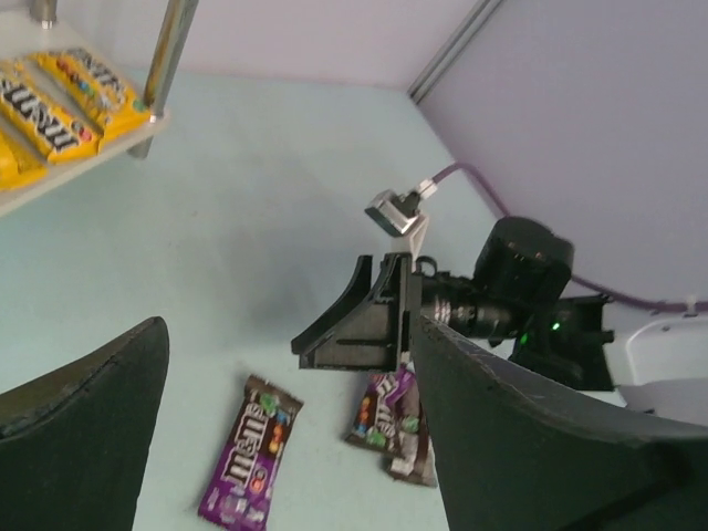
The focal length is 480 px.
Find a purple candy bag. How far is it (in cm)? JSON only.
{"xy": [238, 495], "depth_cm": 40.2}
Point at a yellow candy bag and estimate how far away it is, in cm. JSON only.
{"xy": [65, 141], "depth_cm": 42.3}
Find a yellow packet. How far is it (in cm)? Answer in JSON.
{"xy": [3, 166], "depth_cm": 38.4}
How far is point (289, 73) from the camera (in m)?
0.801
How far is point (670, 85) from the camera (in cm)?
68.1
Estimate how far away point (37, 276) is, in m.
0.436
